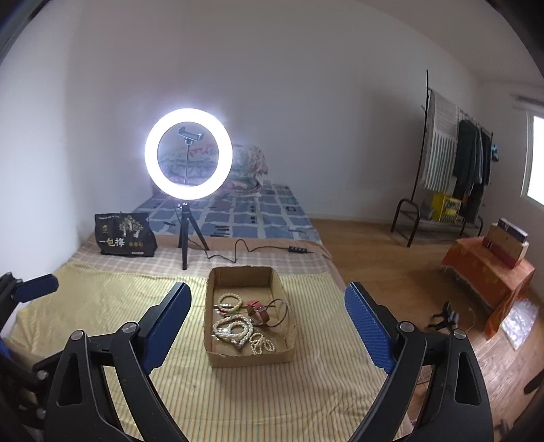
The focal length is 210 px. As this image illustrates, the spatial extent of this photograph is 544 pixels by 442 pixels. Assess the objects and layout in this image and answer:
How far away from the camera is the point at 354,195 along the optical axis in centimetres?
190.9

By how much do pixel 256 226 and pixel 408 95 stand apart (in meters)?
2.038

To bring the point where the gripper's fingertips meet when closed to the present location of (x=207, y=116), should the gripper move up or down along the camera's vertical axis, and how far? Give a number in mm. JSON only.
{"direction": "up", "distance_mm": 318}

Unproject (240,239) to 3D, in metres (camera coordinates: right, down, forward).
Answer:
(-0.104, 0.049, 0.807)

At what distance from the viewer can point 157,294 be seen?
1.570 feet

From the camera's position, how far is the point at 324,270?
25.85 inches

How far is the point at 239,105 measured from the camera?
1.508m

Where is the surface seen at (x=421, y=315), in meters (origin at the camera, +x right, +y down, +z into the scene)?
(0.840, 0.488, 0.840)

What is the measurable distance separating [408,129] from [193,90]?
6.773 feet

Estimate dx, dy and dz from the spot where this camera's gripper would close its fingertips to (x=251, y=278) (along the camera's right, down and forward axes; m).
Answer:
(-0.044, 0.102, 0.421)

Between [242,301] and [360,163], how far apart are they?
1.758 metres

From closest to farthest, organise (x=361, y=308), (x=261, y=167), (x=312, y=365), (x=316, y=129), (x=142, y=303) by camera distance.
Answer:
(x=361, y=308) < (x=312, y=365) < (x=142, y=303) < (x=261, y=167) < (x=316, y=129)

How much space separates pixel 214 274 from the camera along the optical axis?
0.530 m

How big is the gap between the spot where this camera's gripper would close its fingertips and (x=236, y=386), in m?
0.306

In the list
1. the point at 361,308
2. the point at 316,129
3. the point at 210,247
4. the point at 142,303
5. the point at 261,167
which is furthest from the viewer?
the point at 316,129

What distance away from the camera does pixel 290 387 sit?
0.972 feet

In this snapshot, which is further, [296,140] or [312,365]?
[296,140]

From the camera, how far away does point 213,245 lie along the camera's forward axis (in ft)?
2.441

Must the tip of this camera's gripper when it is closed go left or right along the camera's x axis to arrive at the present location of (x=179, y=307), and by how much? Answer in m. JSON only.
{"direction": "left", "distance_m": 0.046}

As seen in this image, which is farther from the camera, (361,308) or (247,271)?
(247,271)

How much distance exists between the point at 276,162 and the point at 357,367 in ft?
5.417

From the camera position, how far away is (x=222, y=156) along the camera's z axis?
524 mm

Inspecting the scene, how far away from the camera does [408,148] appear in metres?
1.696

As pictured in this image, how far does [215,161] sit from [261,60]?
1.451 metres

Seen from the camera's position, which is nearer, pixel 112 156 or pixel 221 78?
pixel 112 156

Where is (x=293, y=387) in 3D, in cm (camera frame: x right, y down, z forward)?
(4.8, 29.4, 29.7)

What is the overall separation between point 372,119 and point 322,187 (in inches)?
33.05
